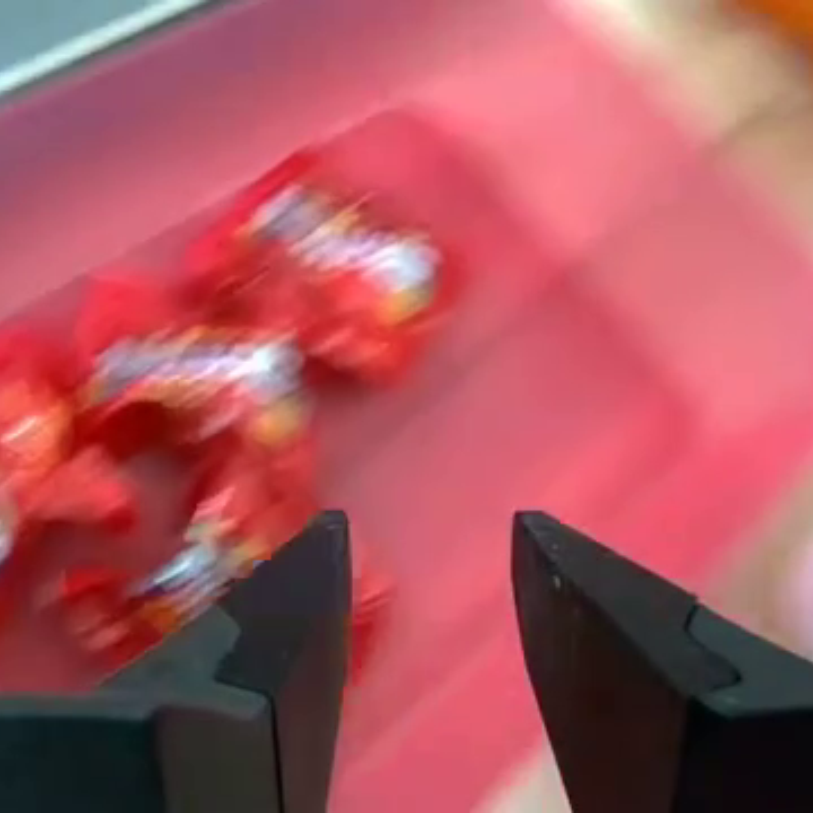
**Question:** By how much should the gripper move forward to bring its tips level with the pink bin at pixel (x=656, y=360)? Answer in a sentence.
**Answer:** In the pointing direction, the distance still to close between the jaws and the pink bin at pixel (x=656, y=360) is 15.3 cm.

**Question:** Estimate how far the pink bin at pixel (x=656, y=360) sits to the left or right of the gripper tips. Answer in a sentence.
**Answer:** For the fingers to line up with the pink bin at pixel (x=656, y=360), the hand should shift 9.1 cm to the right.

